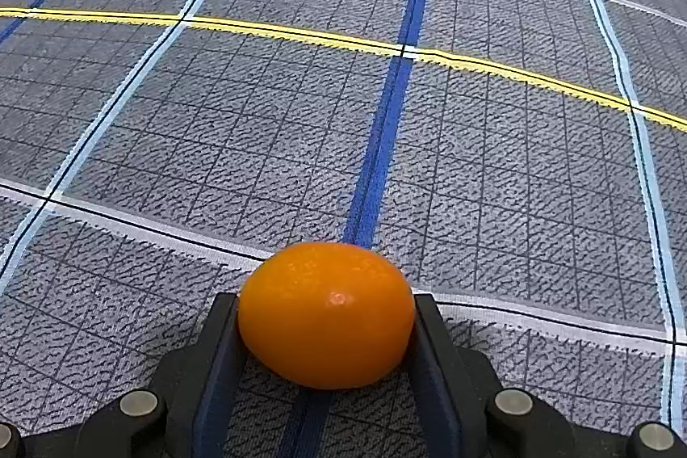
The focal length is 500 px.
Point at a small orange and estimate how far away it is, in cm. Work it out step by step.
Position in the image: (325, 314)
Opposite edges: (237, 315), (414, 315)
Size in pixels = 414 − 237 = 177 px
Actual size ≈ 3.7 cm
Distance from the camera = focal length × actual size ÷ size in pixels = 500 × 3.7 ÷ 177 = 10.5 cm
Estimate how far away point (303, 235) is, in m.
0.14
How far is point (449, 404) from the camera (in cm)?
7.7
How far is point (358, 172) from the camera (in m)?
0.16
